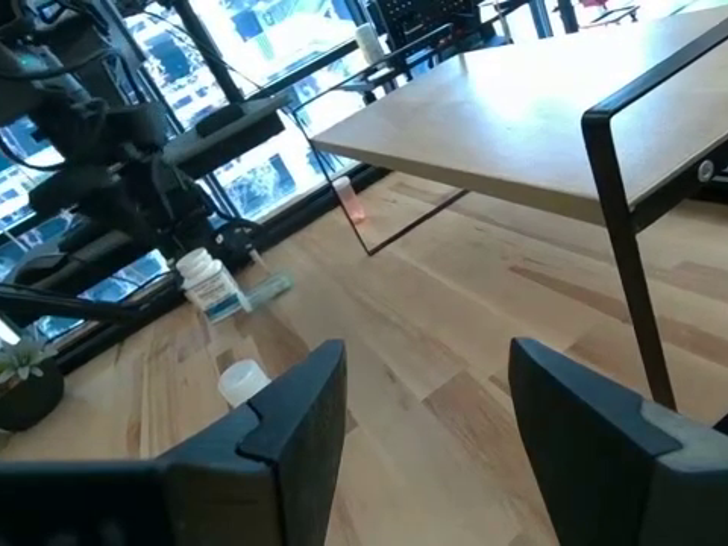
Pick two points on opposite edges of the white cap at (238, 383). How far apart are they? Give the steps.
True size: about 3.1 cm
Opposite edges: (223, 395), (260, 367)
Apparent size = sqrt((260 - 223)^2 + (395 - 367)^2) = 46 px
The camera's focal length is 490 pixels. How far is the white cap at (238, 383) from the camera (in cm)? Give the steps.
Depth = focal length * true size / apparent size = 490 * 3.1 / 46 = 33.0 cm
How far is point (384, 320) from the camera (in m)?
0.451
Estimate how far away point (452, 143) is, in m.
0.299
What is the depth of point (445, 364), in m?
0.368
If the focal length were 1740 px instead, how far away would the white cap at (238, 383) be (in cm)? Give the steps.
Depth = focal length * true size / apparent size = 1740 * 3.1 / 46 = 117.3 cm
